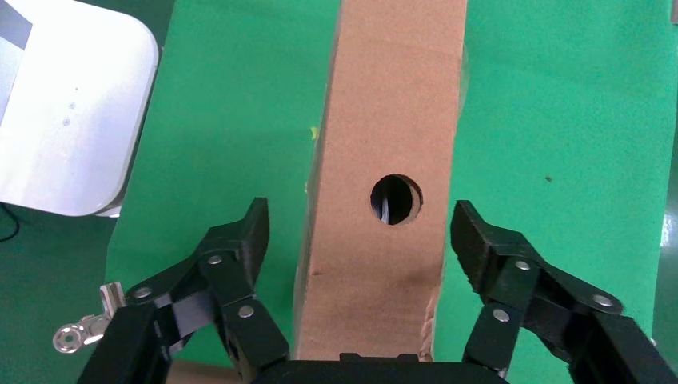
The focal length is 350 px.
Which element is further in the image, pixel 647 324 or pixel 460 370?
pixel 647 324

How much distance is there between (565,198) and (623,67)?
16.3cm

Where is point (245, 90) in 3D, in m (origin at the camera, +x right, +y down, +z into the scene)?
(-0.103, -0.113, 0.374)

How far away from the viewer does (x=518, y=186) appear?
0.375m

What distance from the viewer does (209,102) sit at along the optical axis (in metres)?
0.373

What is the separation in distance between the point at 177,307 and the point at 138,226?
1.030 ft

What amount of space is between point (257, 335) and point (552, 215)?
1.259ft

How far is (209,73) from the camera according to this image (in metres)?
0.375

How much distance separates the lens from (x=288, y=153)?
0.370 meters

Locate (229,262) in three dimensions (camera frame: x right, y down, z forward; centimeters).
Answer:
(-3.4, 2.0, 10.6)

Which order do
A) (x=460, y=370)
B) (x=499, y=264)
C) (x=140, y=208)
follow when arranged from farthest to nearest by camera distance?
1. (x=140, y=208)
2. (x=499, y=264)
3. (x=460, y=370)

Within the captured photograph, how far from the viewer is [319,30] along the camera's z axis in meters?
0.380

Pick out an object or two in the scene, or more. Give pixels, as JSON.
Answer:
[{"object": "box", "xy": [384, 121]}]

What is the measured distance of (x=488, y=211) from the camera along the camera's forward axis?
1.221ft

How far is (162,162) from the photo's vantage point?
1.205 ft

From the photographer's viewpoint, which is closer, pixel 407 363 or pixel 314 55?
pixel 407 363

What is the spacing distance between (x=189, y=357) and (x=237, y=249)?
303mm

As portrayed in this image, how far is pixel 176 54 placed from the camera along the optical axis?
14.79 inches
